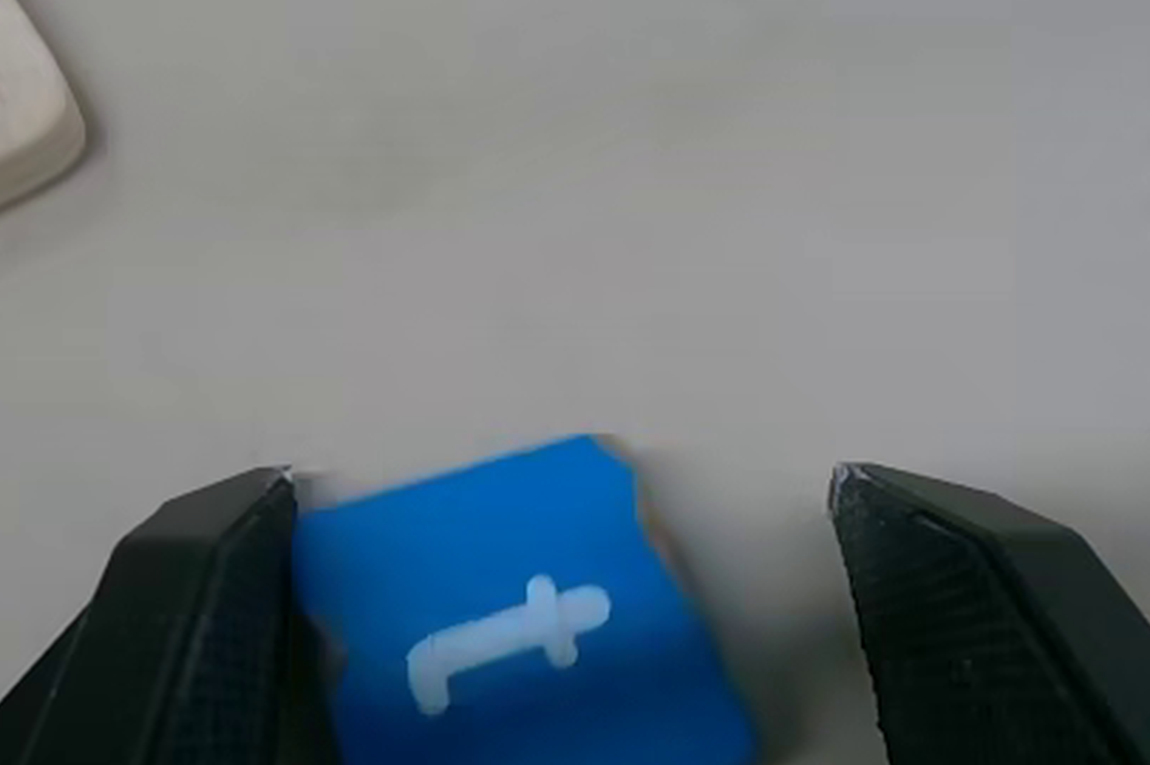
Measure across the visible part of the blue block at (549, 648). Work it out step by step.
True size ~ 3.1 cm
Opposite edges: (333, 712), (692, 607)
Size in pixels = sqrt((692 - 333)**2 + (712 - 607)**2) = 374 px
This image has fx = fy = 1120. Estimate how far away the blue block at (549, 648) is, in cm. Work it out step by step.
Depth = focal length * true size / size in pixels = 1120 * 3.1 / 374 = 9.3 cm
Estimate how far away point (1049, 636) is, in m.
0.069
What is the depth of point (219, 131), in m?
0.124
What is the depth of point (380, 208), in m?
0.119
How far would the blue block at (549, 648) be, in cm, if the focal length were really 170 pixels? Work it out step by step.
Depth = focal length * true size / size in pixels = 170 * 3.1 / 374 = 1.4 cm
